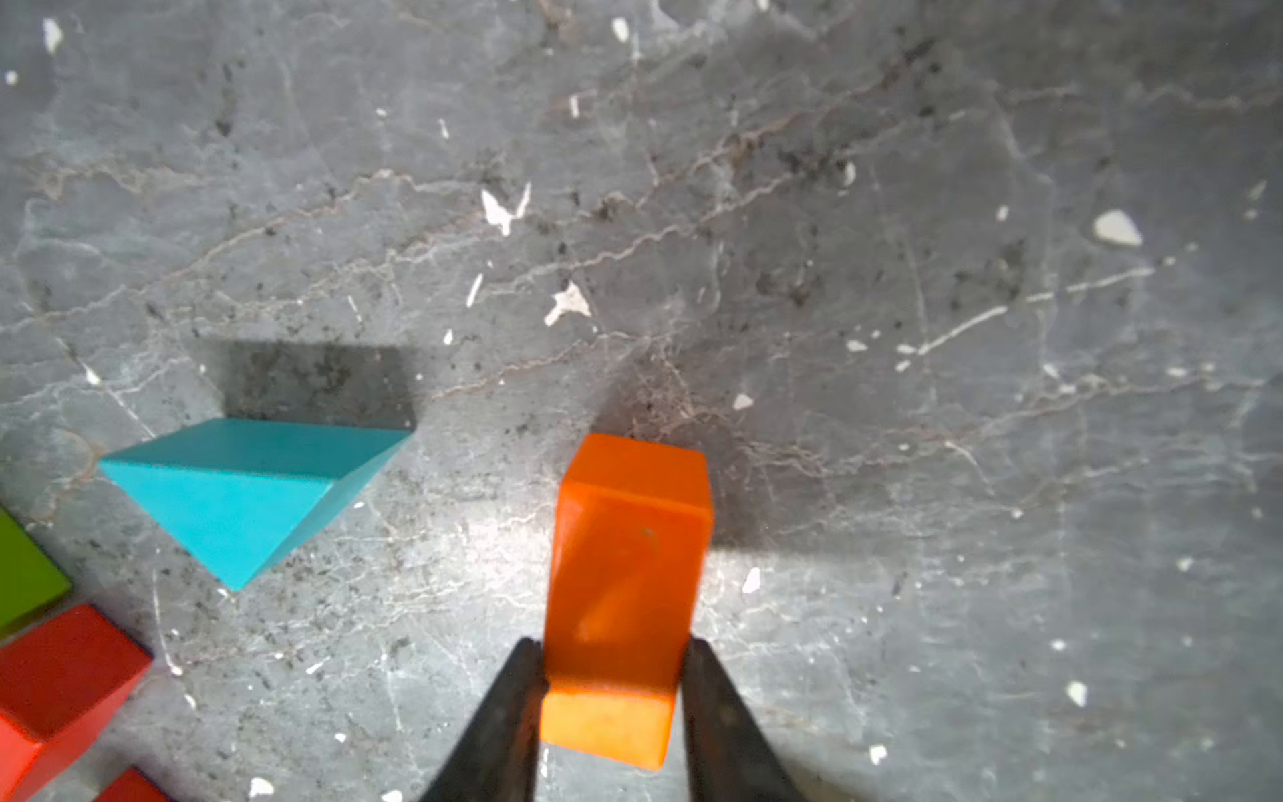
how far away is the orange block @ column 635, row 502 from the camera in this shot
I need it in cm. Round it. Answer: Approximately 8 cm.
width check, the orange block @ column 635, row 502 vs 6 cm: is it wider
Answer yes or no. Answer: no
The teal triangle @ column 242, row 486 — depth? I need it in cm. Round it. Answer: It's about 9 cm away.
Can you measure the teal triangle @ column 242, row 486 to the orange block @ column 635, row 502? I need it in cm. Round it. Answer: It's about 8 cm.
